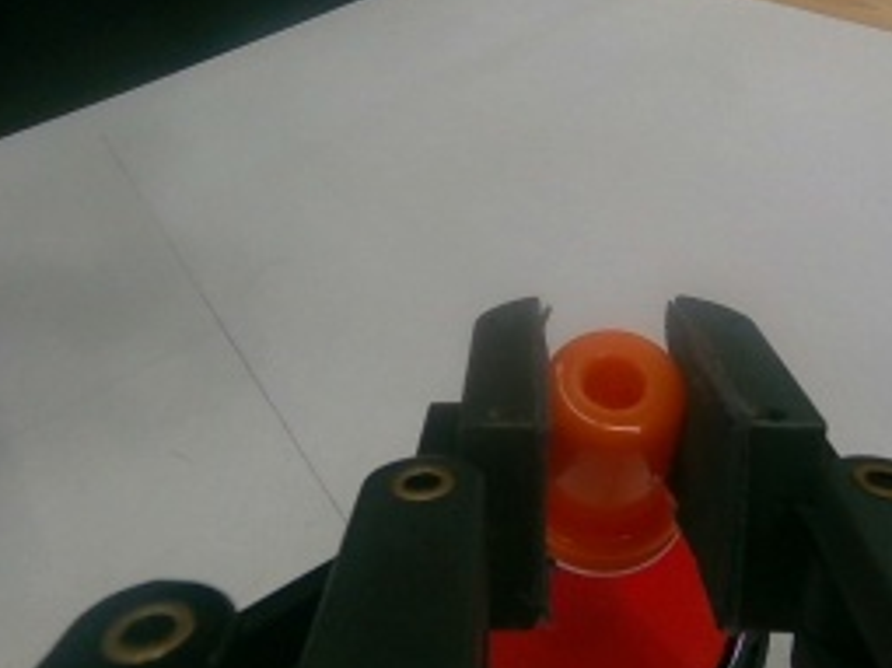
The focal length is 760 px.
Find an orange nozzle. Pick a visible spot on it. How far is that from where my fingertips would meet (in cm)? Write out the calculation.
Where the fingertips would meet: at (600, 365), depth ~ 11.2 cm
Orange nozzle: at (617, 379), depth ~ 9.2 cm
Ahead = object depth - fingertip depth = 9.2 - 11.2 = -2.0 cm
Right of the fingertips ~ 0.0 cm
Down from the fingertips ~ 0.1 cm
Total distance = sqrt(ahead**2 + right**2 + down**2) = sqrt((-2.0)**2 + 0.0**2 + 0.1**2) = 2.0 cm
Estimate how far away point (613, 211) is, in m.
0.265
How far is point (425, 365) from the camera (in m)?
0.224
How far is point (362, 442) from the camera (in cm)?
20.6
